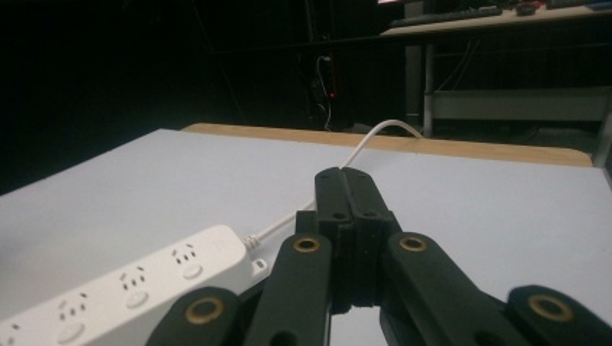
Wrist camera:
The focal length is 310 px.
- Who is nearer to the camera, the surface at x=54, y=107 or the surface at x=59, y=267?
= surface at x=59, y=267
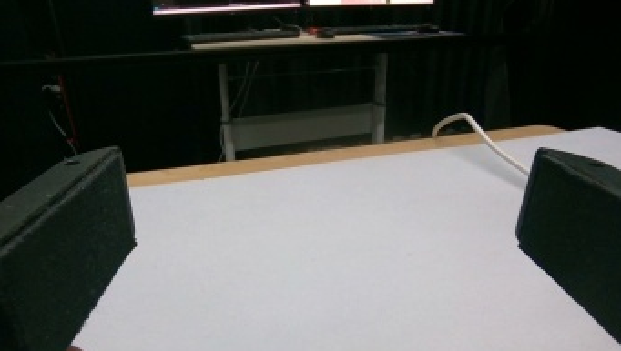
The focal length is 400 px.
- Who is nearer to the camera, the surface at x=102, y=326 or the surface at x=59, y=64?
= surface at x=102, y=326
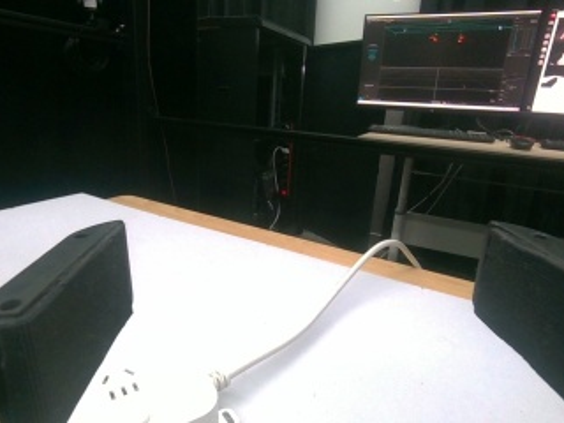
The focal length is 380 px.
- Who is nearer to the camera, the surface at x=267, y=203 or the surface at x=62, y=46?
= surface at x=62, y=46
